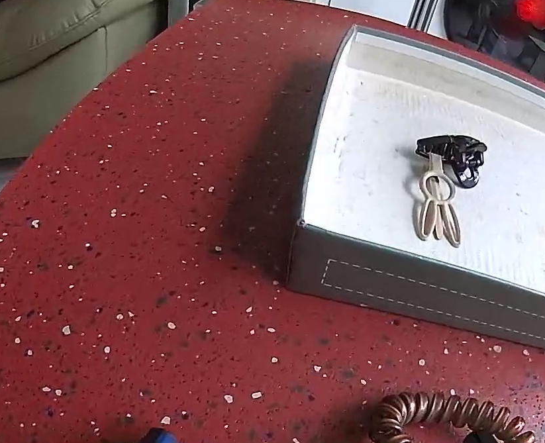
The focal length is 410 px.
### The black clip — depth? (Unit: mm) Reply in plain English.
Approximately 201 mm.

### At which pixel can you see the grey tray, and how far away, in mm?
(447, 294), 131 mm

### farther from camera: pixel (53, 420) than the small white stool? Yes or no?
I can't tell, because I don't see any small white stool.

